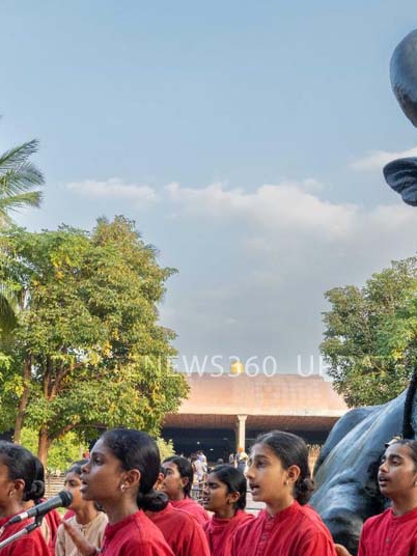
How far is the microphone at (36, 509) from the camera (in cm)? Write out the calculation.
Edges: (6, 524), (69, 491)
Physical size across the line of sight ≈ 22.4 cm
Apparent size = √((69 − 6)² + (524 − 491)²) = 71 px
Focal length ≈ 1050 px
Depth = focal length × physical size ÷ apparent size = 1050 × 22.4 ÷ 71 = 331.3 cm
